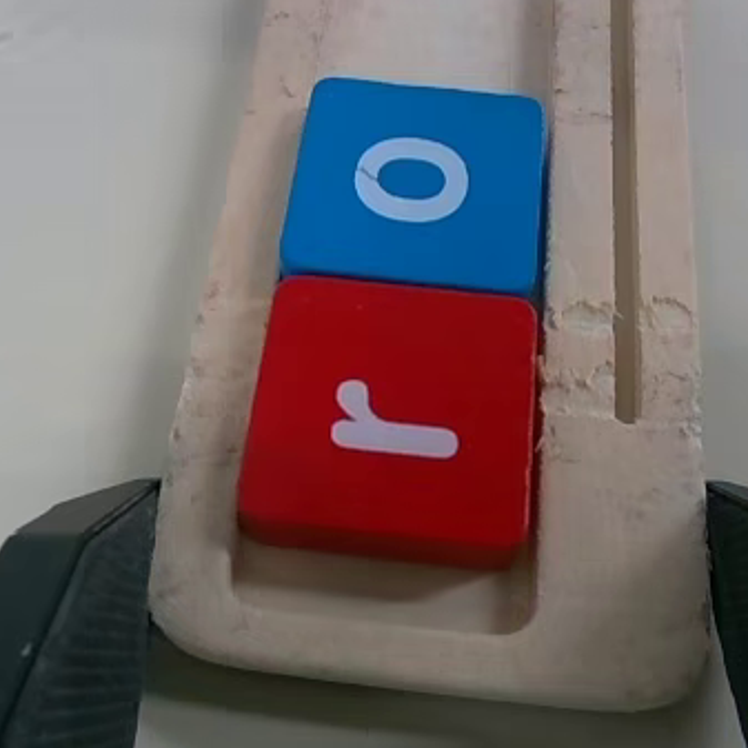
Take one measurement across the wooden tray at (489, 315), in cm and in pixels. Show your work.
True size ≈ 6.2 cm
Opposite edges: (200, 315), (695, 315)
Size in pixels = 695 - 200 = 495 px
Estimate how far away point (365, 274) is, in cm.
10.4
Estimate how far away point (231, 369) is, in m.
0.105
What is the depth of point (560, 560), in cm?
9.5
